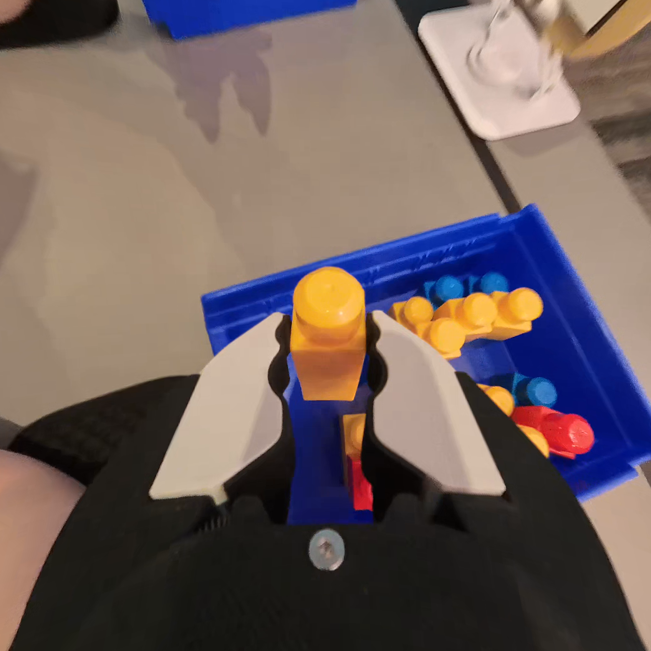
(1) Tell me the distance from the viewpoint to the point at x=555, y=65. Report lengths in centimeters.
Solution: 37.6 centimeters
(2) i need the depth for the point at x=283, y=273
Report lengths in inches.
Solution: 9.0 inches
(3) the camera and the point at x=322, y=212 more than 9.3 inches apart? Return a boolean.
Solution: true
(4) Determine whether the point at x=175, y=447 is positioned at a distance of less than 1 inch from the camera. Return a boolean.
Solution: false
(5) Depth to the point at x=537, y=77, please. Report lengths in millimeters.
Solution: 432 millimeters
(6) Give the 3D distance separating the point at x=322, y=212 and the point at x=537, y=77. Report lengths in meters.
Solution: 0.370 meters
